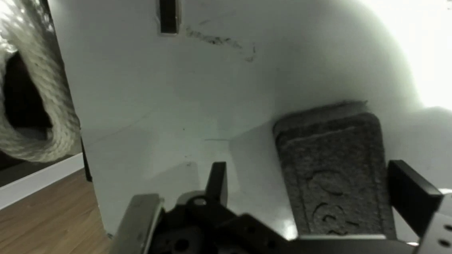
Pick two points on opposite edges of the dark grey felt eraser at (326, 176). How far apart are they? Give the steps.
Real size ≈ 4.9 cm
Edges: (285, 182), (385, 168)
Size in the image = sqrt((385 - 285)^2 + (182 - 168)^2) = 101 px
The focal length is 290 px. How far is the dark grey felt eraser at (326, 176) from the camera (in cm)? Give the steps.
Depth = focal length * real size / size in the image = 290 * 4.9 / 101 = 14.1 cm
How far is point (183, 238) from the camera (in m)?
0.11
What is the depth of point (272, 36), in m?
0.16
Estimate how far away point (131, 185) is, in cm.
19.3
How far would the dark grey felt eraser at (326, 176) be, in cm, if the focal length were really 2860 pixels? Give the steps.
Depth = focal length * real size / size in the image = 2860 * 4.9 / 101 = 138.8 cm
